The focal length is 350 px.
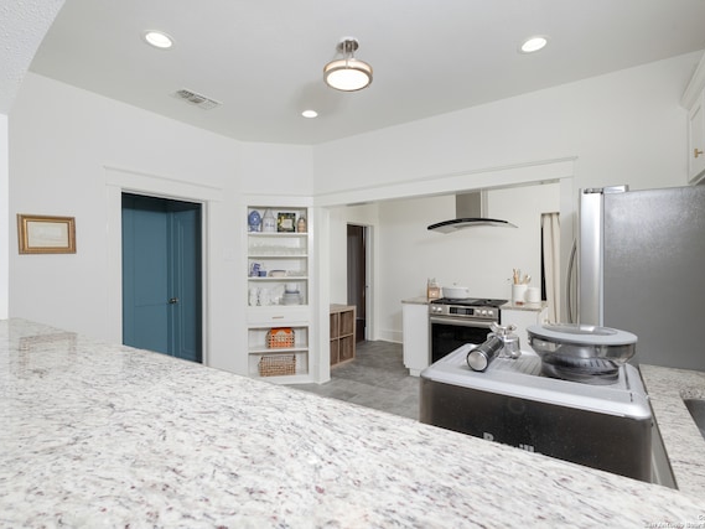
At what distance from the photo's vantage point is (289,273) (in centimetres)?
410

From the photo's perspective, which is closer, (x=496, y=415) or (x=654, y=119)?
(x=496, y=415)

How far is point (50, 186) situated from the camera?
2.49 meters

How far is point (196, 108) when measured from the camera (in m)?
2.97

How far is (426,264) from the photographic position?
5.76 meters

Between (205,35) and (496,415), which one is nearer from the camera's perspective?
(496,415)

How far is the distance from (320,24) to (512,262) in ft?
13.8

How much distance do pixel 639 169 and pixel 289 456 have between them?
2881mm

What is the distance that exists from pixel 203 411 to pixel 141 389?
0.19 metres

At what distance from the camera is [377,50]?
2.16 m

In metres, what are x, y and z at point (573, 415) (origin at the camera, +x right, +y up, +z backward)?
(0.64, -0.44, -1.02)

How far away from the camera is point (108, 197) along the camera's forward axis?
111 inches

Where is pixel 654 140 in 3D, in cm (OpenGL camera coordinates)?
(197, 81, -229)

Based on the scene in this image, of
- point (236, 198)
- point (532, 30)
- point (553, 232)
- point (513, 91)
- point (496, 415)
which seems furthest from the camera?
point (553, 232)

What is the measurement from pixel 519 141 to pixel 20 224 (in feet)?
11.9

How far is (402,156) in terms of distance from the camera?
3353mm

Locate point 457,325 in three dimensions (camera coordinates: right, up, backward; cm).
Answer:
(119, -68, -398)

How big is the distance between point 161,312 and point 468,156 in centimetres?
376

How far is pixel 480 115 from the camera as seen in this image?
2.92 metres

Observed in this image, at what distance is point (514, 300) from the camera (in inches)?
160

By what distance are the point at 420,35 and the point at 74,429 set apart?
7.55ft

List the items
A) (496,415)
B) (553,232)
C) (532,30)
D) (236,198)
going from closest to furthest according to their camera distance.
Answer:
(496,415), (532,30), (236,198), (553,232)

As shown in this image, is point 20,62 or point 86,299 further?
point 86,299
